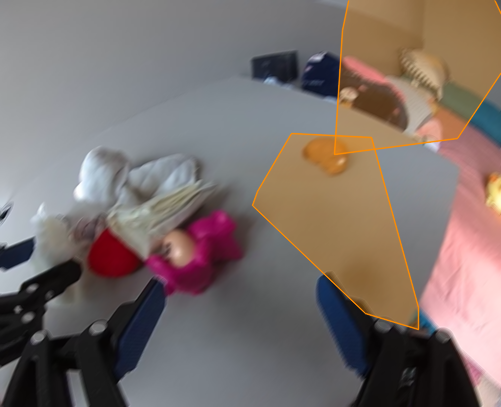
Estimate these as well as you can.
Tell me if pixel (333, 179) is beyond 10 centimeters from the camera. yes
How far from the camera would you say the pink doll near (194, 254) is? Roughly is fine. 13 centimeters
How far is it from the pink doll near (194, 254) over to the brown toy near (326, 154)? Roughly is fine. 15 centimeters
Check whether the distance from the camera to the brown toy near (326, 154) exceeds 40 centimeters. no
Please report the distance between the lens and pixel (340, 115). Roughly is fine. 32 centimeters
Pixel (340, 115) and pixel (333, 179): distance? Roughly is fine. 16 centimeters
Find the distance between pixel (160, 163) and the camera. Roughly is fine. 20 centimeters
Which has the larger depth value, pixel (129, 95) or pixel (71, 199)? pixel (129, 95)
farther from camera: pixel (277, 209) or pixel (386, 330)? pixel (277, 209)
